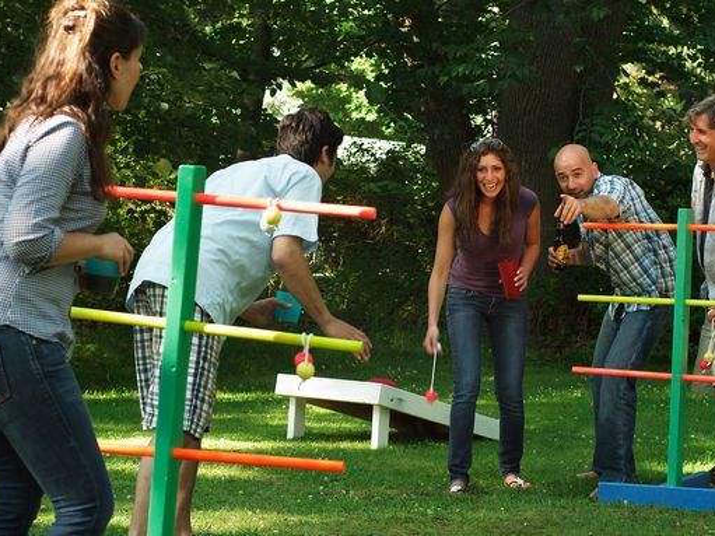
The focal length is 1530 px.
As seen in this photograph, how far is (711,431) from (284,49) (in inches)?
300

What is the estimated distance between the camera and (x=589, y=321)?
1659cm

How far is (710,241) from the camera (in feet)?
23.1

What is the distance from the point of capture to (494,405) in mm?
12304

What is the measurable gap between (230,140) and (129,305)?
357 inches

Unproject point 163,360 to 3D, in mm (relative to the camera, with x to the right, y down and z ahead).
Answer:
(-468, 222, 3699)

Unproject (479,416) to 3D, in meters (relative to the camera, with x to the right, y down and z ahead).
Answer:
(0.76, 0.93, 9.62)

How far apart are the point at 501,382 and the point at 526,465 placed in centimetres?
121

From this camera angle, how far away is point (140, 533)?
16.4 feet

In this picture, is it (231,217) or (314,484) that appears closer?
(231,217)

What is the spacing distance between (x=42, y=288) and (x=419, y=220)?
1513 centimetres

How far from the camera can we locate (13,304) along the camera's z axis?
3369 mm

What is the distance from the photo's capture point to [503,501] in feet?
23.0

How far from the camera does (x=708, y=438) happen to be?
33.1ft

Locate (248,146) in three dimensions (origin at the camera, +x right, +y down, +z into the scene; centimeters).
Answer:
(-101, -113, 1427)

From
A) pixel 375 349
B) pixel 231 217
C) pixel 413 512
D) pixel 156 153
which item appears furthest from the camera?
pixel 375 349

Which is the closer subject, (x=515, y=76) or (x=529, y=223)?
(x=529, y=223)

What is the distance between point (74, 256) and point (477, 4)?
13043mm

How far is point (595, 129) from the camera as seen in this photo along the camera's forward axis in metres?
15.1

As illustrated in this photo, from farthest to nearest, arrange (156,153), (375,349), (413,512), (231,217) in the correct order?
(375,349) → (156,153) → (413,512) → (231,217)

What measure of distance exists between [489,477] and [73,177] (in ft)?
15.9

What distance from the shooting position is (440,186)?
1754 centimetres

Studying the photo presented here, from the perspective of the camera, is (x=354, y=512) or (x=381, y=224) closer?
(x=354, y=512)
